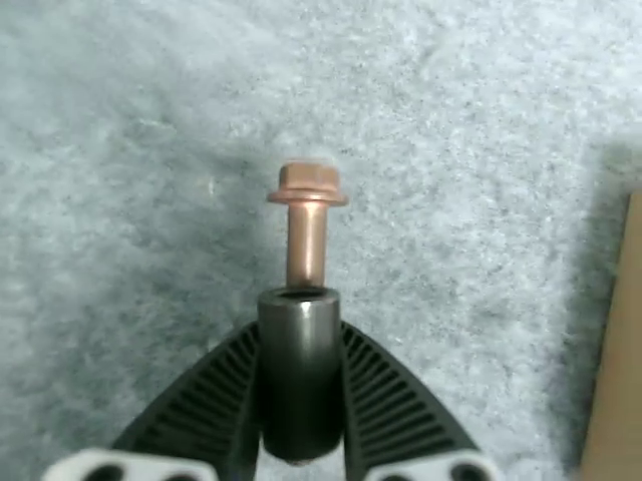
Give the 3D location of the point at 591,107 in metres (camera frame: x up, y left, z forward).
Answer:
(0.072, -0.141, 0.246)

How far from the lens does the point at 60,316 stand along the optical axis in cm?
15.7

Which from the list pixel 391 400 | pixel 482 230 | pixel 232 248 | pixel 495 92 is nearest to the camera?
pixel 391 400

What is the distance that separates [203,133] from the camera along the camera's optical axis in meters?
0.195

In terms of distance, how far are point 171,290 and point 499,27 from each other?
0.228m

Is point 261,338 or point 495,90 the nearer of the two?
point 261,338

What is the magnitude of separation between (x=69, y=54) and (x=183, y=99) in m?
0.053

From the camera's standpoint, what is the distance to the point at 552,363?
0.180 m

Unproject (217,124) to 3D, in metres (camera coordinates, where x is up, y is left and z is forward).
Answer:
(0.051, 0.050, 0.198)

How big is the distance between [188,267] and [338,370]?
85mm

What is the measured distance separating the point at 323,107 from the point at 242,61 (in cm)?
4.5

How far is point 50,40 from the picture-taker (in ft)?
0.658

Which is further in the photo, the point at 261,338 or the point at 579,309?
the point at 579,309

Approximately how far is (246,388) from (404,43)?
0.205m

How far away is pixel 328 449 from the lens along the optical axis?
4.29 inches

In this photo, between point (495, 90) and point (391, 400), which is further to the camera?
point (495, 90)

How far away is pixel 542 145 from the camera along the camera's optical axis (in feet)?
0.748

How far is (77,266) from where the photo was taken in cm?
16.4

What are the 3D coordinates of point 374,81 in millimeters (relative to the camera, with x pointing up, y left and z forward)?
(79, -21, 225)

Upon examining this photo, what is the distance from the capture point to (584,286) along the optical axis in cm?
19.8

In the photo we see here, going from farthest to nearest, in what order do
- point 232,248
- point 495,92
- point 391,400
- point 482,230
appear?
point 495,92 → point 482,230 → point 232,248 → point 391,400

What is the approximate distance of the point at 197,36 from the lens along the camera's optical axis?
0.711 feet

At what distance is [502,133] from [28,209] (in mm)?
210
